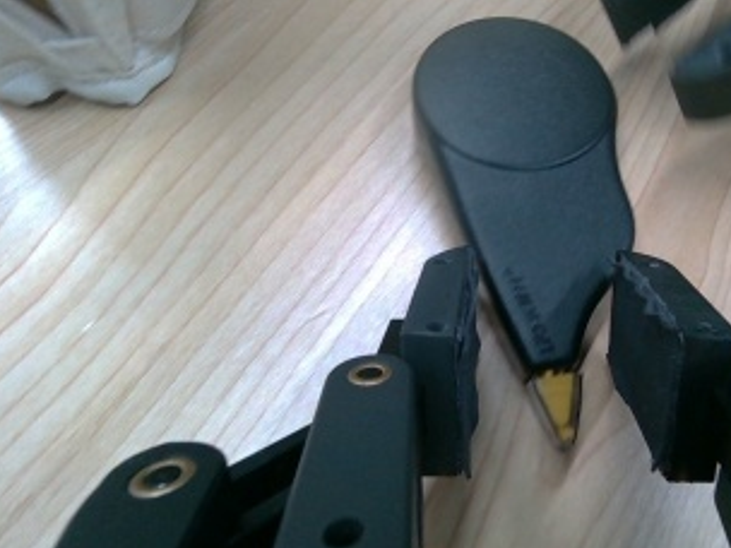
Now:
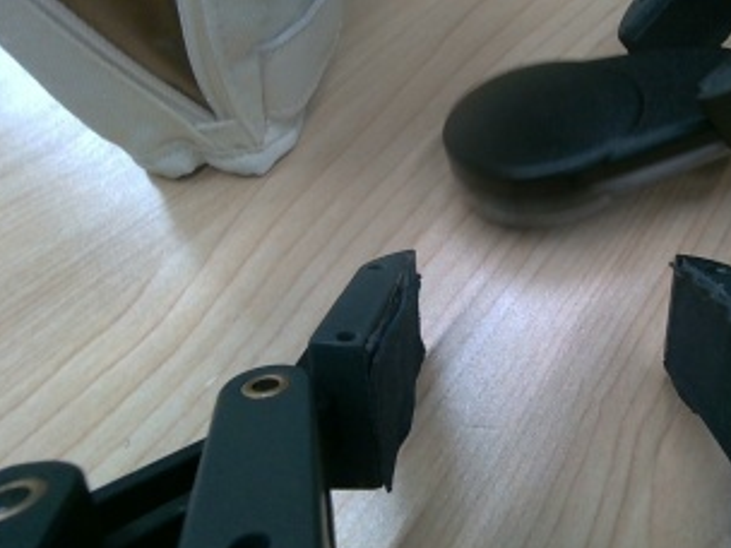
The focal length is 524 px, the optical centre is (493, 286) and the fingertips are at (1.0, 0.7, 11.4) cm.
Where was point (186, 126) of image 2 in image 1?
[34, 43]
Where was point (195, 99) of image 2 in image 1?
[43, 11]
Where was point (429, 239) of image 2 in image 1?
[325, 174]
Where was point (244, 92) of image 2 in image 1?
[104, 6]
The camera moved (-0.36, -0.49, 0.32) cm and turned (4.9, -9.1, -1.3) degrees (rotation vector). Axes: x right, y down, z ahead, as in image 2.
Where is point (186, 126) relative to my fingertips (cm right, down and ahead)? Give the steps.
Same point in image 1: (34, 43)
Lens distortion: small
Without the rotation = (34, 43) rotated by (-4.9, 9.1, 1.3) degrees = (180, 111)
Disparity in y = 111 - 126 = -15 px
Pixels from centre = 111 - 286 = -175 px
Depth = (focal length × move down - pixels from centre × move ahead) / disparity = (524 × (-0.49) - (-175) × 0.32) / (-15) = (-256.76 - (-56)) / (-15) = -200.76 / (-15) = 13.4 cm
Right of the camera = (x - centre x) × depth / focal length = (186 - 493) × 13.4 / 524 = -7.9 cm
Down from the camera = (y - centre y) × depth / focal length = (126 - 286) × 13.4 / 524 = -4.1 cm
Offset = (right, down, depth) - fingertips = (-7.9, -4.1, 13.4) - (1.0, 0.7, 11.4) = (-8.9, -4.8, 2.0) cm
Between the fingers? no
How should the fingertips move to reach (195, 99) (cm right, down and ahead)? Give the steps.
Same point in image 1: (43, 11)
Lens distortion: small
Without the rotation = (43, 11) rotated by (-4.9, 9.1, 1.3) degrees = (189, 84)
Disparity in y = 84 - 99 = -15 px
Pixels from centre = 84 - 286 = -202 px
Depth = (focal length × move down - pixels from centre × move ahead) / disparity = (524 × (-0.49) - (-202) × 0.32) / (-15) = (-256.76 - (-64.64)) / (-15) = -192.12 / (-15) = 12.8 cm
Right of the camera = (x - centre x) × depth / focal length = (195 - 493) × 12.8 / 524 = -7.3 cm
Down from the camera = (y - centre y) × depth / focal length = (99 - 286) × 12.8 / 524 = -4.6 cm
Offset = (right, down, depth) - fingertips = (-7.3, -4.6, 12.8) - (1.0, 0.7, 11.4) = (-8.3, -5.3, 1.4) cm
Between the fingers? no
